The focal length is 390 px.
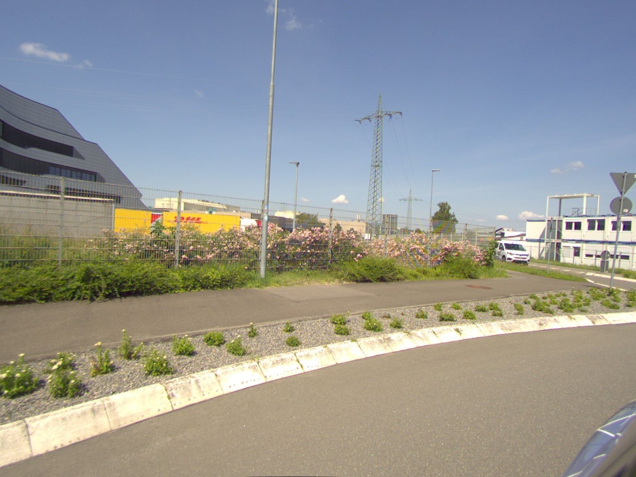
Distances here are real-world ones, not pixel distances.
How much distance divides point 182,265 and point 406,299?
488 centimetres

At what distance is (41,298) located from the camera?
611 cm

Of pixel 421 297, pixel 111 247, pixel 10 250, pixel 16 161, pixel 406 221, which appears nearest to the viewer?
pixel 10 250

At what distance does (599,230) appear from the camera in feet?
145

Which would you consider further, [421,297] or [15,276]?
[421,297]

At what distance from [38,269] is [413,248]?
1262cm

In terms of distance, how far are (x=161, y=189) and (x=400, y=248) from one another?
34.3ft

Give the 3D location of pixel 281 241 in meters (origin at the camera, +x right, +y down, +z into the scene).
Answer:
(-1.00, 0.08, 10.64)

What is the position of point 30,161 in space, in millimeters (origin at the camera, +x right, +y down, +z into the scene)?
(-51036, -13235, 66793)

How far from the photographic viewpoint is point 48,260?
6771mm

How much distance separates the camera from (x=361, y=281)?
10973 millimetres

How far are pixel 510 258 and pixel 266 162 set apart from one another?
23.8 metres

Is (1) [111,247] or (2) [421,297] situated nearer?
(1) [111,247]

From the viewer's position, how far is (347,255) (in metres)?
12.0

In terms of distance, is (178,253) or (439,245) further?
(439,245)

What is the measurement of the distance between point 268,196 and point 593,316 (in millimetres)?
6982

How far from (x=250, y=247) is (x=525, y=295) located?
7.36m

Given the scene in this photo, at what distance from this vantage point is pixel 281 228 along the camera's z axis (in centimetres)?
1073

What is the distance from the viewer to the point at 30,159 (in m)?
66.7

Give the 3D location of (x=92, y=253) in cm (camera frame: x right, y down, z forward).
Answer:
(-451, 28, 761)

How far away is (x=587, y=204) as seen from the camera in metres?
49.2

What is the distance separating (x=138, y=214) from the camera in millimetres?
36858

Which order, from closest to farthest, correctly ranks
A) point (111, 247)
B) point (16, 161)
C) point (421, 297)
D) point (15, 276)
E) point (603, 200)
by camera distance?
point (15, 276), point (111, 247), point (421, 297), point (603, 200), point (16, 161)
